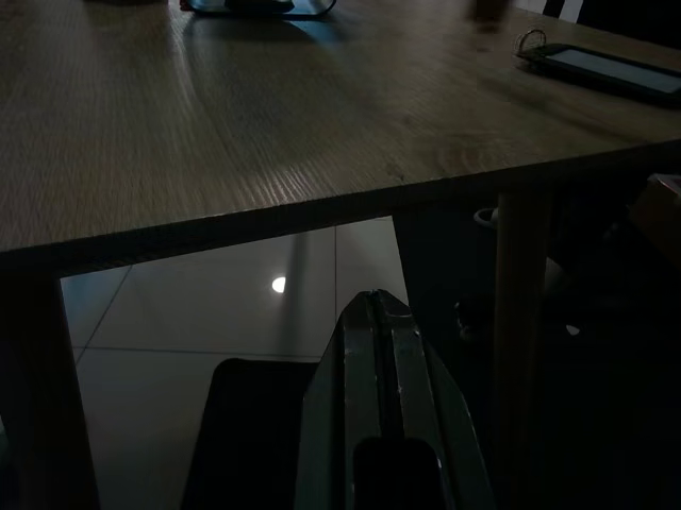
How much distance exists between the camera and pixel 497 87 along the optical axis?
327 mm

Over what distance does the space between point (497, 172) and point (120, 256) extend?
0.184 meters

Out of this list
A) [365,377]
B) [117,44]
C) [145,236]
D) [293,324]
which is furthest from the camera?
[293,324]

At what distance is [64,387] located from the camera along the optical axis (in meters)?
0.299

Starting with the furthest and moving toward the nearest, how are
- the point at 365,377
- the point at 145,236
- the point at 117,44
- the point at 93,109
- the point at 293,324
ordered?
the point at 293,324, the point at 117,44, the point at 93,109, the point at 145,236, the point at 365,377

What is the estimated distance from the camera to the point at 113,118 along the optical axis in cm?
23.1

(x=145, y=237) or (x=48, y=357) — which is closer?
(x=145, y=237)

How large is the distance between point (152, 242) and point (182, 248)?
12 mm

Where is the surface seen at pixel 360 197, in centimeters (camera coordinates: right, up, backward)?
(0.9, 2.7, -19.6)

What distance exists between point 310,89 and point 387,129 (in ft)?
0.242

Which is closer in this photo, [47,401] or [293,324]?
[47,401]

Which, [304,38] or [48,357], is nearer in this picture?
[48,357]

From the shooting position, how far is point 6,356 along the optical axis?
25.8 centimetres

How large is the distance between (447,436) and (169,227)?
0.450 ft

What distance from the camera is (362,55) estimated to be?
0.367 m

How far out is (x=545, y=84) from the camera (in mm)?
344

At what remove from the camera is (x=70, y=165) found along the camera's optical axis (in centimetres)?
19.1

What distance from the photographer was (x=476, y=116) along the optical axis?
277 mm

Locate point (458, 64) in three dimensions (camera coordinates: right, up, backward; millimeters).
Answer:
(102, 168, -367)

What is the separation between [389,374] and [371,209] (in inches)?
5.32

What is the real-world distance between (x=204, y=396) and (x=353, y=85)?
74.8 cm

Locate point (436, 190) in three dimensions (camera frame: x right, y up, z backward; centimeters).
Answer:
(4.8, 3.3, -21.2)

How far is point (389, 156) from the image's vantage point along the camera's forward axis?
22.4cm
